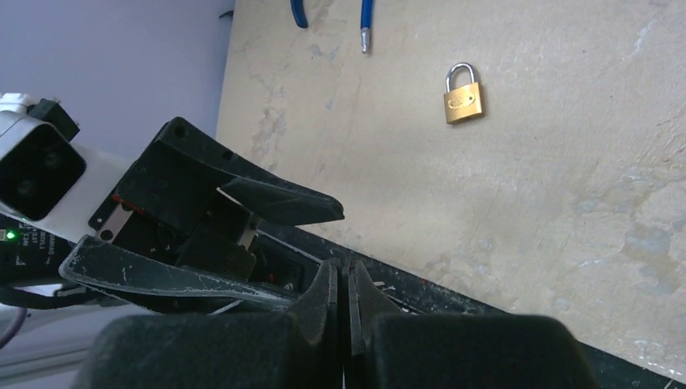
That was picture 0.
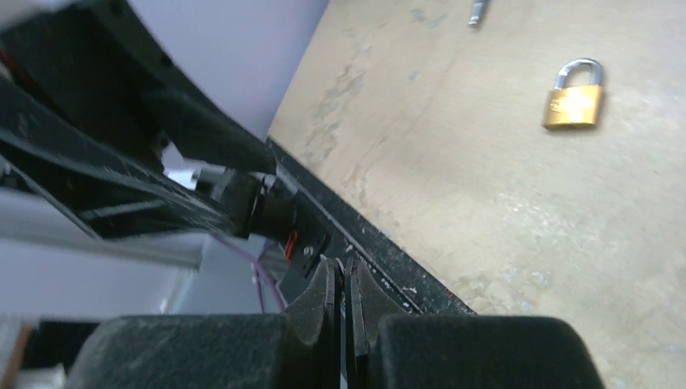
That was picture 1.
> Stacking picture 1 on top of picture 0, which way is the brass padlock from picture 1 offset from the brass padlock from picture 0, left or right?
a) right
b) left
a
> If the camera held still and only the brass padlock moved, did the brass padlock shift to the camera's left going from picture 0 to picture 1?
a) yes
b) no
b
